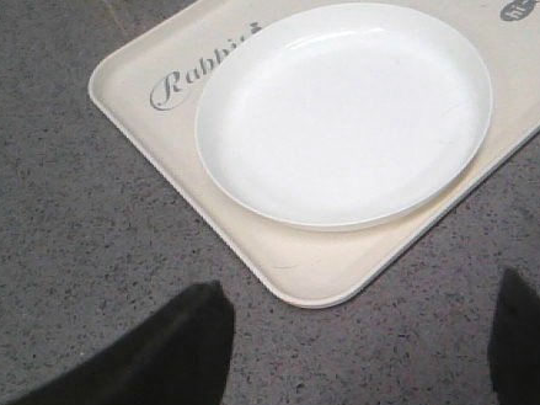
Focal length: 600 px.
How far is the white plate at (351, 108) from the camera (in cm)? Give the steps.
Actual size ≈ 18.0 cm
Edges: (197, 116), (490, 116)
Size in pixels = 490 − 197 = 293 px
Distance = focal length × actual size ÷ size in pixels = 600 × 18.0 ÷ 293 = 36.9 cm
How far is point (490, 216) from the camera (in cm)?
33.5
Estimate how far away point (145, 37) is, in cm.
44.8
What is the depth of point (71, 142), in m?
0.411
